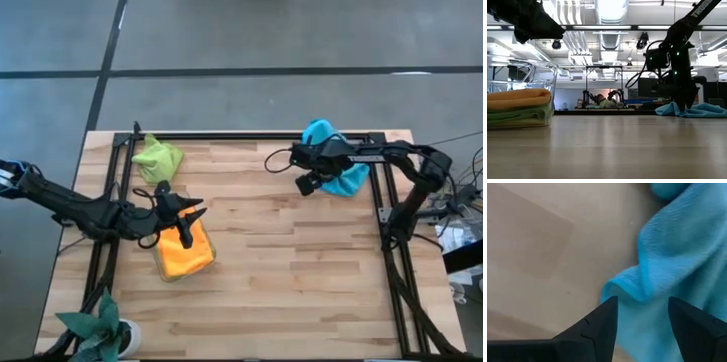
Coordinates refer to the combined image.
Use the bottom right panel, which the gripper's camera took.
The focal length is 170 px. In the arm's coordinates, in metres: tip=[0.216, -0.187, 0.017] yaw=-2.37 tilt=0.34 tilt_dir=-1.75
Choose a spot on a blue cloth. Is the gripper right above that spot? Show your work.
Blue cloth: at (700, 260)
Where the gripper would land: (644, 300)
Gap right in the image ≈ 0.036 m
Gap up in the image ≈ 0.028 m
Image right, in the arm's axes = (cos(yaw), sin(yaw)) = (cos(-2.37), sin(-2.37)) = (-0.717, -0.697)
Image up, in the arm's axes = (-sin(yaw), cos(yaw)) = (0.697, -0.717)
Move = gap right × image right + gap up × image up = 0.036 × (-0.717, -0.697) + 0.028 × (0.697, -0.717) = (-0.006, -0.045) m
New position = tip + move = (0.216, -0.187) + (-0.006, -0.045) = (0.210, -0.232) m
Length of the move = √((-0.006)² + (-0.045)²) = 0.045 m
Lined up (within 0.02 m)? 0.045 ≥ 0.02, so no
